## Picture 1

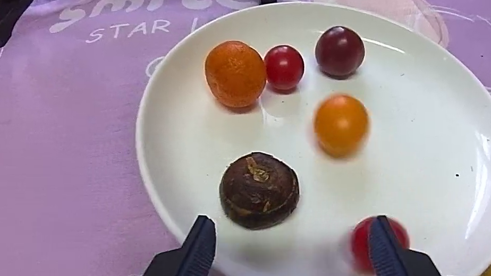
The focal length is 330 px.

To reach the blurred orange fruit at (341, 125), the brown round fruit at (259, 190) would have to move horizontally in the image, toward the right.
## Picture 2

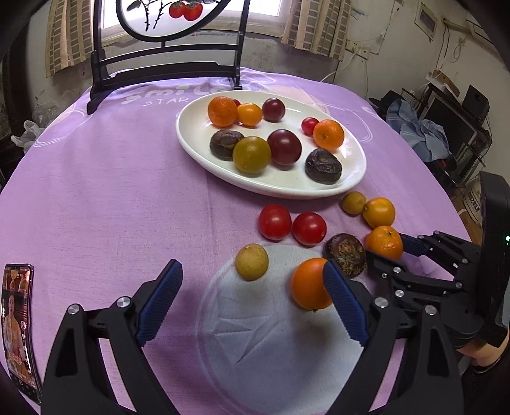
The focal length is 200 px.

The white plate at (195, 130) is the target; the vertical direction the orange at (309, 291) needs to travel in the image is up.
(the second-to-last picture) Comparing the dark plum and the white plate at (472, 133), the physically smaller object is the dark plum.
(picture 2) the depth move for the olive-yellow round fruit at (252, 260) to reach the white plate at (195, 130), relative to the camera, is farther
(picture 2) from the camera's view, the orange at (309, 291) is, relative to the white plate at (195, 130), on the right.
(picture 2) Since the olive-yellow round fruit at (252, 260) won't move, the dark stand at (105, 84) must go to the right in the image to meet it.
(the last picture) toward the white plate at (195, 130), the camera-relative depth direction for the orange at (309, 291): farther
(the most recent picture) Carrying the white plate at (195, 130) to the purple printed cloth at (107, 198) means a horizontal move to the left in the frame.
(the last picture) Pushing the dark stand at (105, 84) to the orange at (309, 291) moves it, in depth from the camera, closer
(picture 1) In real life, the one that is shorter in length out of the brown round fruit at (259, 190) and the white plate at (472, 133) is the brown round fruit.
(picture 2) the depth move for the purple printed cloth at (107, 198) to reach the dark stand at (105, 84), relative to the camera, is farther
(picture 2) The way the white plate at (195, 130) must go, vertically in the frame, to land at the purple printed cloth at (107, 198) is down.
